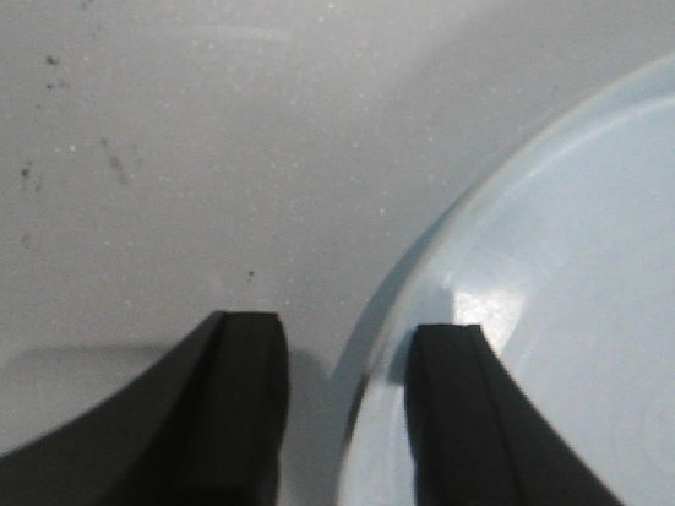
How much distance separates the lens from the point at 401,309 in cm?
12.9

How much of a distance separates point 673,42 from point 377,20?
2.50 inches

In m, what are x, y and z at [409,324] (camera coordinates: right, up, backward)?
(0.016, -0.015, -0.130)

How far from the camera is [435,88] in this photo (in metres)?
0.119

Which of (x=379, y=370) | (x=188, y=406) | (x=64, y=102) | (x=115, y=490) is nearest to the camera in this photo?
(x=115, y=490)

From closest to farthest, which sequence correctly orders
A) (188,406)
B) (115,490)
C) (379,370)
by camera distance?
(115,490) → (188,406) → (379,370)

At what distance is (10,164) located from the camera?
0.112 meters

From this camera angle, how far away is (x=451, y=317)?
13.1 cm

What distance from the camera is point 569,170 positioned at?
4.98 inches

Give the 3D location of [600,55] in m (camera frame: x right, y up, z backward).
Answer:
(0.055, 0.041, -0.123)

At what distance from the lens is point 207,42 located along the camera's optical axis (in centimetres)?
11.1

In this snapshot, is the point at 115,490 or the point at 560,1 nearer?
the point at 115,490

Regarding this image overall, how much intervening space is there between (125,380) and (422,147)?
0.254 feet

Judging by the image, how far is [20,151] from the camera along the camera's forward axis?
11.1 centimetres

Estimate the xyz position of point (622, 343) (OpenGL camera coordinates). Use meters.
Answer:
(0.066, -0.021, -0.140)

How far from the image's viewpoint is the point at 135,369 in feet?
0.414

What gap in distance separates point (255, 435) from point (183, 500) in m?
0.012

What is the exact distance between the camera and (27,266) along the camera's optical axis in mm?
117

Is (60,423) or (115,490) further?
(60,423)

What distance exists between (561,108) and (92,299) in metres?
0.103

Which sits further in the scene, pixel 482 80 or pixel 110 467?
pixel 482 80

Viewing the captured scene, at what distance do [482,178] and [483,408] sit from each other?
5.4 centimetres

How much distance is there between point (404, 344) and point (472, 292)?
0.019 metres
